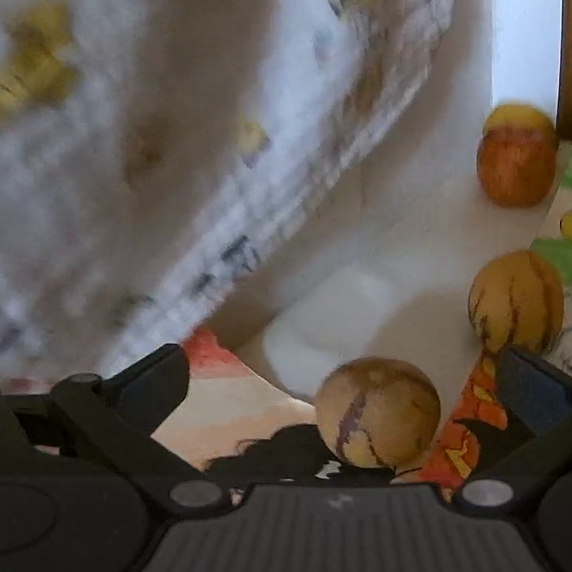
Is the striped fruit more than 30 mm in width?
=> yes
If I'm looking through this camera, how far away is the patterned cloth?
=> Roughly 115 mm from the viewpoint.
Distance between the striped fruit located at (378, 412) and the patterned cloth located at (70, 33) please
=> 164 mm or so.
